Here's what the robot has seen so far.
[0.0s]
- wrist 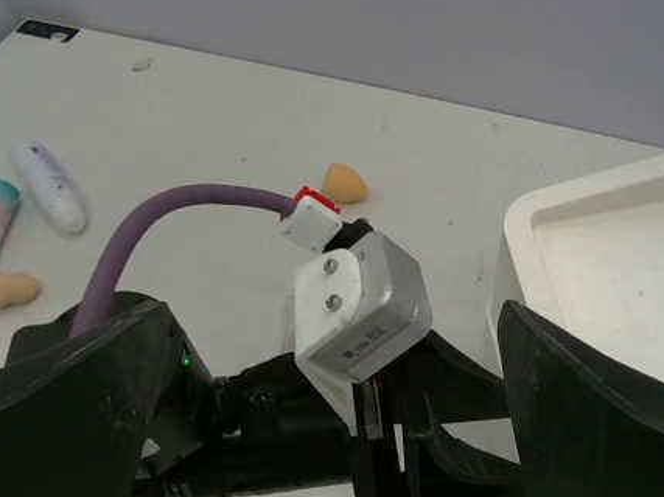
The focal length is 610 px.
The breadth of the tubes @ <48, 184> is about 46 millimeters.
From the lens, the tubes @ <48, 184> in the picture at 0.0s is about 697 millimeters away.
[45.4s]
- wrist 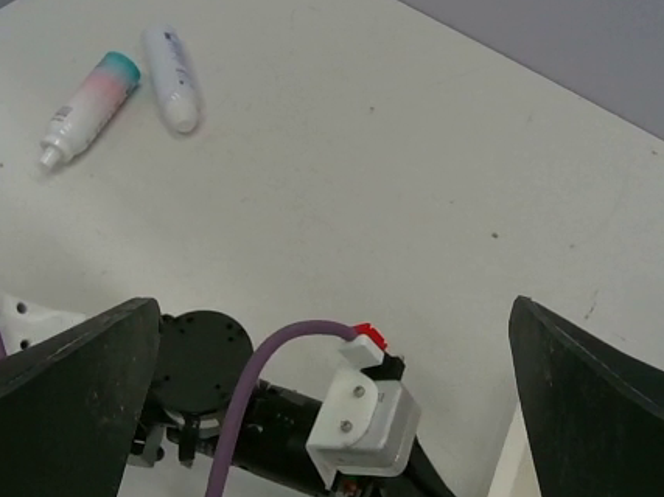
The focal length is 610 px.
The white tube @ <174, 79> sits 664 millimeters from the camera.
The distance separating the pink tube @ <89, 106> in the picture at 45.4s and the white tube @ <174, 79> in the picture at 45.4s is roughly 94 millimeters.
